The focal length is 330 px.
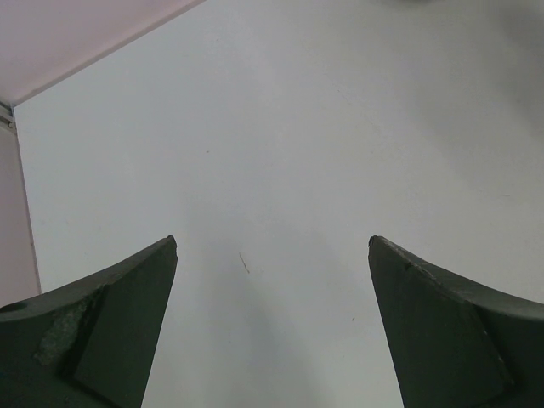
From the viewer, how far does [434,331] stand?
8.9cm

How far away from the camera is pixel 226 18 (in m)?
0.47

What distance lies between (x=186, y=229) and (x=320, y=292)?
0.17 m

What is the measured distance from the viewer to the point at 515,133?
0.34m

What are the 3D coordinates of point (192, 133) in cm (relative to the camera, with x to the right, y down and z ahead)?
(-10.5, -9.4, 42.2)

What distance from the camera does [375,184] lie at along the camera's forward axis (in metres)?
0.35

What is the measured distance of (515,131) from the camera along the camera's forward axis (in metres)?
0.34

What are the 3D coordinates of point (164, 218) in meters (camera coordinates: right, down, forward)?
(-0.131, 0.015, 0.393)

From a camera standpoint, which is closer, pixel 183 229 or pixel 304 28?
pixel 183 229

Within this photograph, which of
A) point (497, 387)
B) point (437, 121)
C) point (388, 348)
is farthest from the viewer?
point (437, 121)

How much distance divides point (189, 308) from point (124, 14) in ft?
1.44

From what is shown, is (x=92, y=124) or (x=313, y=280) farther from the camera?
(x=92, y=124)

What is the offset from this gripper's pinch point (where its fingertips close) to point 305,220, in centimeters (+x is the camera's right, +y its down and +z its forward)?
(3.4, -0.3, 20.6)

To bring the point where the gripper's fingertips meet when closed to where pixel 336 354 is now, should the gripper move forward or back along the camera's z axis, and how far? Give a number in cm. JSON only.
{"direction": "forward", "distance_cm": 15.9}

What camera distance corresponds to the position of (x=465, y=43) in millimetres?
379

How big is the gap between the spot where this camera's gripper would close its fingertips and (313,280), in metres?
0.20

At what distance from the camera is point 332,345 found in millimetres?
312

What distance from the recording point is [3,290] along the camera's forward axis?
1.295 ft

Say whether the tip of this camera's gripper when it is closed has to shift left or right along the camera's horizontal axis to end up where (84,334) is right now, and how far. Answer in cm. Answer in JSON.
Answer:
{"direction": "left", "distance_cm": 4.4}

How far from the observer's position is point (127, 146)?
0.44 meters

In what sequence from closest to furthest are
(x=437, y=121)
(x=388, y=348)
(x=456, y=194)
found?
(x=388, y=348), (x=456, y=194), (x=437, y=121)

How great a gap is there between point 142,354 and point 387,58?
405 mm

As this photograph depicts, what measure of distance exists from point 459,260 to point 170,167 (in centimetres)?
33.6

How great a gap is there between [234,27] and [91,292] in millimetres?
465

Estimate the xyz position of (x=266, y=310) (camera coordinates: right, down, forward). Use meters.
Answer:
(-0.009, 0.105, 0.335)

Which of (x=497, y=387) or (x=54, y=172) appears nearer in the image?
(x=497, y=387)

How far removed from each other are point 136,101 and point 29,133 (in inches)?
6.97
